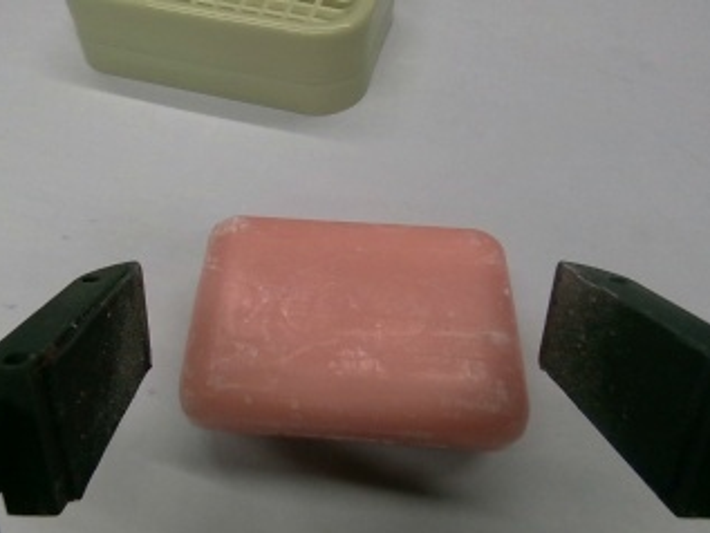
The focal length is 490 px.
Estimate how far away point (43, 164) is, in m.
0.17
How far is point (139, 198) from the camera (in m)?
0.17
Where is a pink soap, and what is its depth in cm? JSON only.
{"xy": [352, 343], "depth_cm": 10.6}
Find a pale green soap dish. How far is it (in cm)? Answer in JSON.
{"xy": [274, 52], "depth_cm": 16.9}
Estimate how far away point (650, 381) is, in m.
0.07
